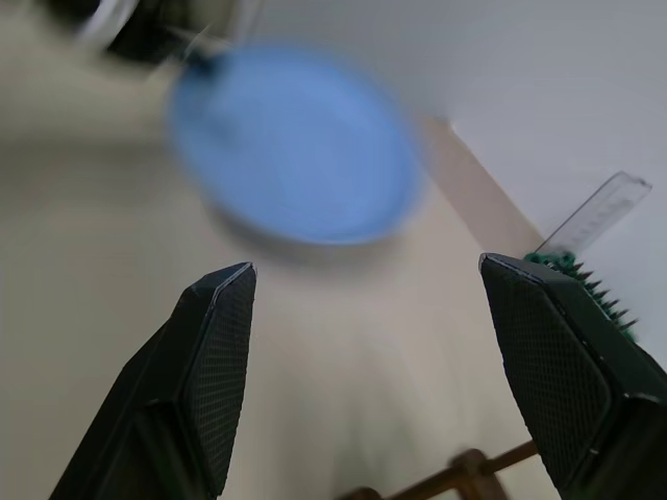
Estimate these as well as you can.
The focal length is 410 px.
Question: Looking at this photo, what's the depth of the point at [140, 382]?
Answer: 6.0 centimetres

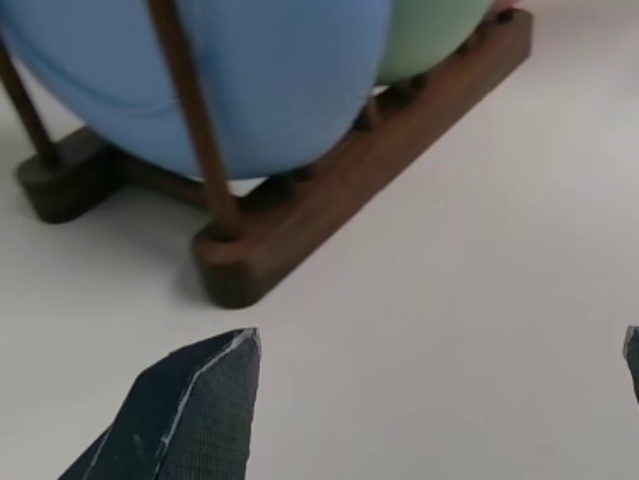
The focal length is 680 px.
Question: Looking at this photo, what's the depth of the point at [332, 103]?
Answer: 18.2 centimetres

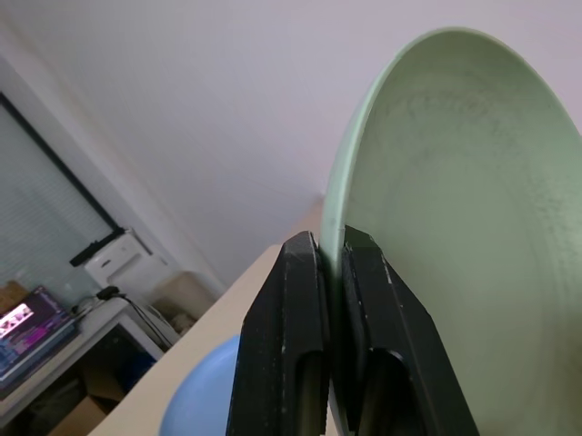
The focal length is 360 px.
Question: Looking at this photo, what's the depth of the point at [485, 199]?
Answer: 16.3 centimetres

